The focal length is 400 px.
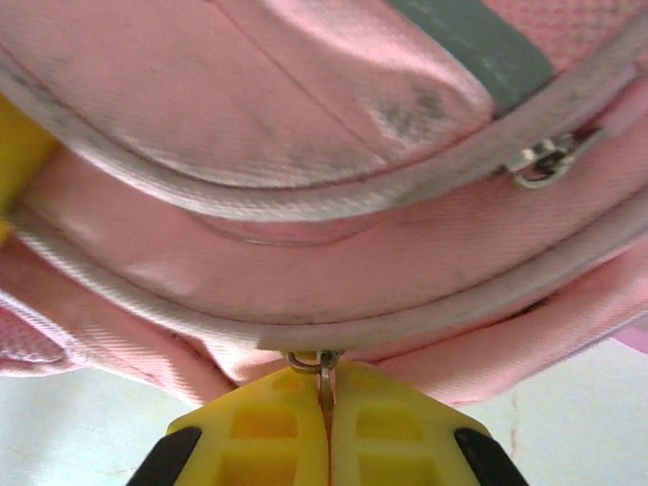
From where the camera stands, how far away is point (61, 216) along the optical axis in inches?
3.48

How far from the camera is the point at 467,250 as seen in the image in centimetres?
7.7

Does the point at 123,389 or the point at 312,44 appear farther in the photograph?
the point at 123,389

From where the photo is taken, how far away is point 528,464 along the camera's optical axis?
182 millimetres

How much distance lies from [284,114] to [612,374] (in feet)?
0.628

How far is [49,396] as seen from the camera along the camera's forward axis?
0.200m

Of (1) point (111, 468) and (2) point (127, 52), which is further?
(1) point (111, 468)

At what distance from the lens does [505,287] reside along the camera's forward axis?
7.5cm

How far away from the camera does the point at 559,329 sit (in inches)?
3.36

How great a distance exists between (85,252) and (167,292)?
22 millimetres

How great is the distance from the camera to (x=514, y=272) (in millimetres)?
75

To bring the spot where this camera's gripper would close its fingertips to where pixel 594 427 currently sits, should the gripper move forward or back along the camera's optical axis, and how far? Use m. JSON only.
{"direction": "forward", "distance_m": 0.085}

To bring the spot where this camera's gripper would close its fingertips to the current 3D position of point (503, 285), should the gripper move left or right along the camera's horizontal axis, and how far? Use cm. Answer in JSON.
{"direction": "right", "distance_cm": 3.3}

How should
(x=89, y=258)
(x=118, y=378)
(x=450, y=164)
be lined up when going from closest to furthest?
(x=450, y=164) → (x=89, y=258) → (x=118, y=378)

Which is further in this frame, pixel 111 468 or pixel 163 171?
pixel 111 468

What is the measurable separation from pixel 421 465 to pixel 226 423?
0.032 meters

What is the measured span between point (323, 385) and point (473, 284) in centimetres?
3.6

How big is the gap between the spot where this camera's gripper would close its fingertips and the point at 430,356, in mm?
25

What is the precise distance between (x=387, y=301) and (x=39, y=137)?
0.078 m

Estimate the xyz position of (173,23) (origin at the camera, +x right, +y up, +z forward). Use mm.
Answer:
(-28, 42, 76)

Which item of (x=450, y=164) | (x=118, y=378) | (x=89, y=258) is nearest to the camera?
(x=450, y=164)

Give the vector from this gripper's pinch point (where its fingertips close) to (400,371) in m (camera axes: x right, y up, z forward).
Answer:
(0.017, 0.003, 0.001)

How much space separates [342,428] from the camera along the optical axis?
64mm

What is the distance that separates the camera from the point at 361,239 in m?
0.082

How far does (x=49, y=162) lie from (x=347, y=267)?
0.226ft

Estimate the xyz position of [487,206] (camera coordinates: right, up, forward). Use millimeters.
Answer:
(32, 7, 77)

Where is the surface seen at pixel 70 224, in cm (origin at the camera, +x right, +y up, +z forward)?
(-5.6, 0.4, 8.8)
